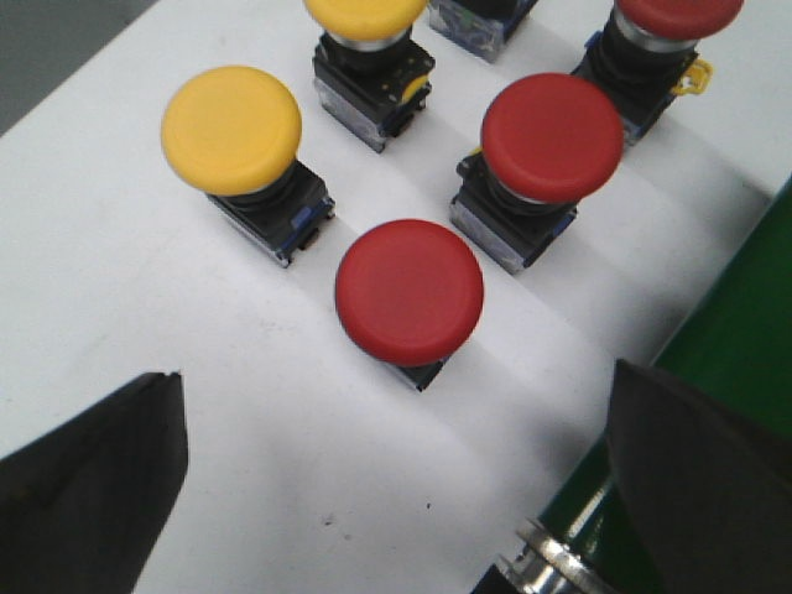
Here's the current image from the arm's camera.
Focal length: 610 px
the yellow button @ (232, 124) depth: 16 cm
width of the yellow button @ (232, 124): 4 cm
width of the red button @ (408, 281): 4 cm
